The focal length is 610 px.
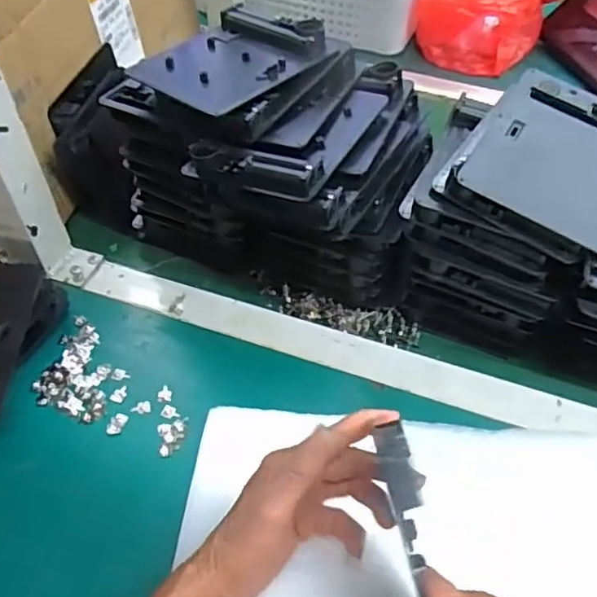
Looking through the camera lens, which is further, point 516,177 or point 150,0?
point 150,0

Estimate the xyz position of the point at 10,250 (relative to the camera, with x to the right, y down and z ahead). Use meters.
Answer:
(-0.261, -0.044, 0.561)

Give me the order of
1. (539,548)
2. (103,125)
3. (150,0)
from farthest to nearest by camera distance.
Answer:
1. (150,0)
2. (103,125)
3. (539,548)

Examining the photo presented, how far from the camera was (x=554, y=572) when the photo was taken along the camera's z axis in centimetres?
40.0

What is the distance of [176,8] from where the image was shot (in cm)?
76.7

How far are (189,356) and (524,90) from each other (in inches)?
13.23

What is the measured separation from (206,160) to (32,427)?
24.1 centimetres

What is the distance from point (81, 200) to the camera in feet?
2.030

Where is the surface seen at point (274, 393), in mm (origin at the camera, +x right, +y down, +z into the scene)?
(-20, 77, 492)

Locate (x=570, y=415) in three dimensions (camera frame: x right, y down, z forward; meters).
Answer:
(0.217, 0.094, 0.483)

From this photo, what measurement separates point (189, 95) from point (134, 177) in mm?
125

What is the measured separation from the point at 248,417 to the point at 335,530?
0.113m

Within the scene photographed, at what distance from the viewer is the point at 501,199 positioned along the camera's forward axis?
1.348 ft

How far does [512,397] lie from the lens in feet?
1.601

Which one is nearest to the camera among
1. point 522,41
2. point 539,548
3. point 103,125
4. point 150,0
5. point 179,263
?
point 539,548

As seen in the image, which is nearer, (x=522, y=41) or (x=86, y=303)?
(x=86, y=303)

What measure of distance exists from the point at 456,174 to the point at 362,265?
116 millimetres

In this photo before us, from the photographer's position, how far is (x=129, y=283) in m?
0.565

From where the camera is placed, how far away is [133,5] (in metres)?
0.694

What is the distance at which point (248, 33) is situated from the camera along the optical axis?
514 mm

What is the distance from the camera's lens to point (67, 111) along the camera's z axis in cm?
58.4

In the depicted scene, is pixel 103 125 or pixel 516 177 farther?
pixel 103 125

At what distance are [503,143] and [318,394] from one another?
0.772 feet
